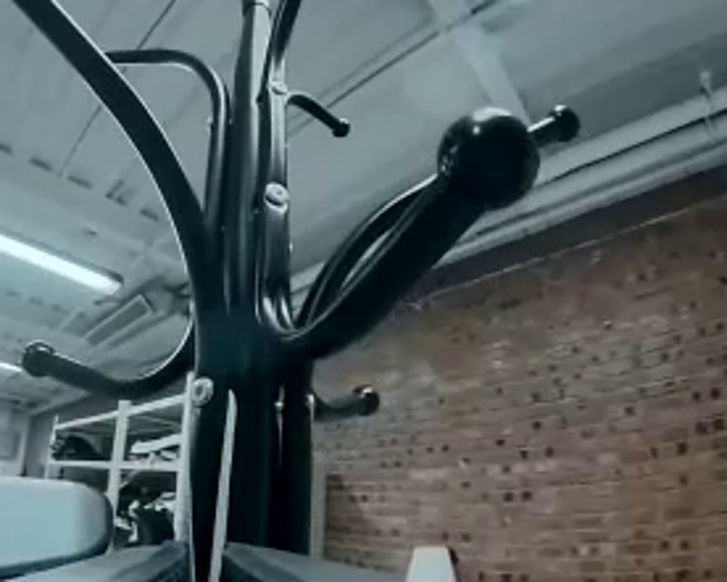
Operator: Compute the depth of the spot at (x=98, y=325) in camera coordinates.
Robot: 118.7 inches.
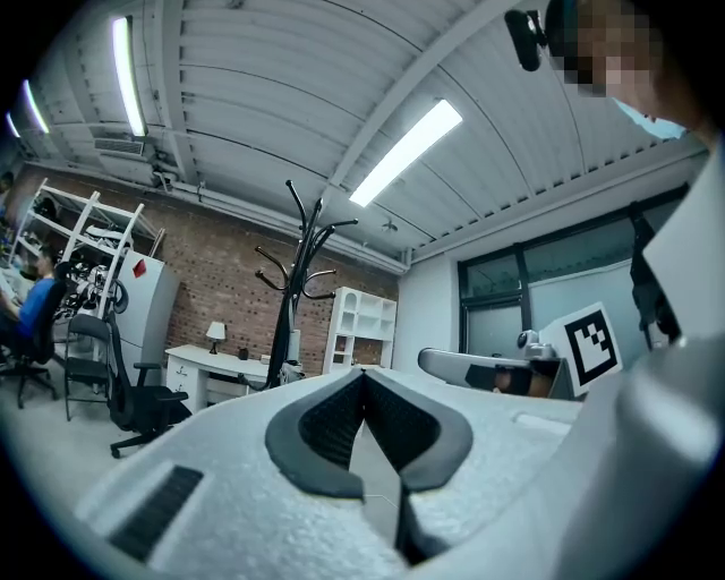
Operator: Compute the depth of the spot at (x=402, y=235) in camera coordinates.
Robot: 103.2 inches.
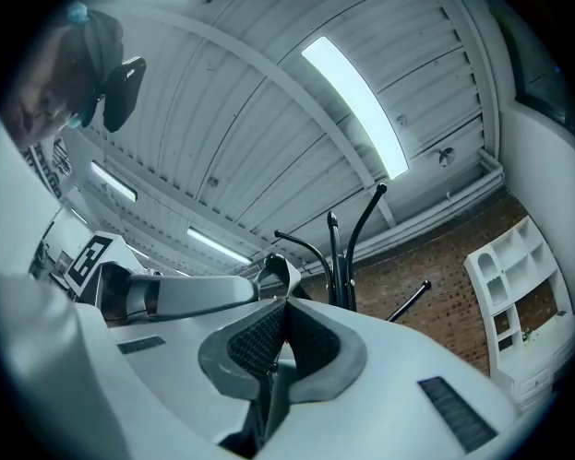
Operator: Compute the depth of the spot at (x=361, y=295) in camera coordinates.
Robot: 70.9 inches.
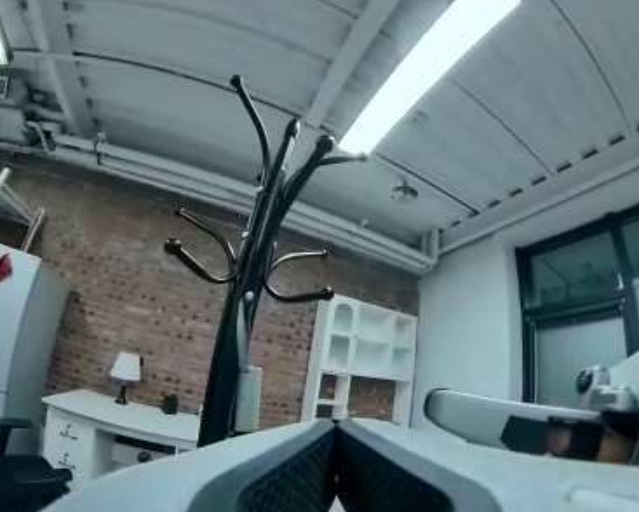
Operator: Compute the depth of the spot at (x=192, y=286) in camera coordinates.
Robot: 81.3 inches.
